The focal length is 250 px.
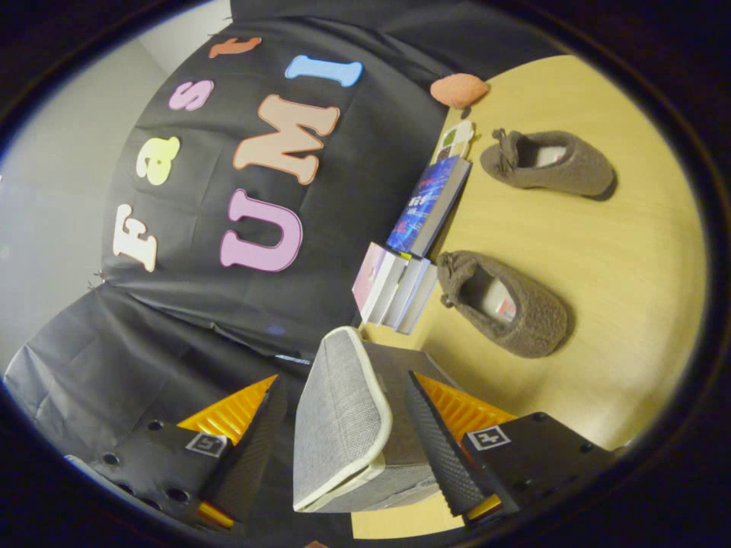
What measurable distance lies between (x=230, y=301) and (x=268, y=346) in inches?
10.46

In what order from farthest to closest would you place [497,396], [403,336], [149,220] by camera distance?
[149,220]
[403,336]
[497,396]

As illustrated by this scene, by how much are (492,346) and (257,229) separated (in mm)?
849

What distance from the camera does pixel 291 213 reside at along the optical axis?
842 mm

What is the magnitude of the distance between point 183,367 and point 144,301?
476 mm

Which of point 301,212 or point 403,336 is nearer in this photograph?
point 403,336

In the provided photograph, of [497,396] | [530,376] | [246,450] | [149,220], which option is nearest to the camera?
[246,450]

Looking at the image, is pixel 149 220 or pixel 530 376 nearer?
pixel 530 376

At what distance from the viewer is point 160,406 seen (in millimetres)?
455

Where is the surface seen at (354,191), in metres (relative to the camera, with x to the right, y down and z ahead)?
(-0.035, -0.336, 0.841)

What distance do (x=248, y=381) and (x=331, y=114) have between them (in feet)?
3.764

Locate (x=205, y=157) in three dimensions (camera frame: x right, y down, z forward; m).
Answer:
(-0.602, -0.526, 0.716)

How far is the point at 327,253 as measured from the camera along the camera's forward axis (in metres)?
0.906

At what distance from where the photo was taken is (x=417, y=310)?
0.485 metres

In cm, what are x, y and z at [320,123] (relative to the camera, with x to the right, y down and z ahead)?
(-15.0, -62.5, 73.6)

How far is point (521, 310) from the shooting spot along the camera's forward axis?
0.564ft

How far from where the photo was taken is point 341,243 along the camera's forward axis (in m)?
0.901

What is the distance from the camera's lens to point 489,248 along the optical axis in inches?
13.87

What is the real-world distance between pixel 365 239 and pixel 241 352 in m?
0.693

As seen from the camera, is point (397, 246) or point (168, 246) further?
point (168, 246)

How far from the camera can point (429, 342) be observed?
0.418 m

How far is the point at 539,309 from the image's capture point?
16.7cm

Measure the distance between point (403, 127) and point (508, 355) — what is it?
892mm
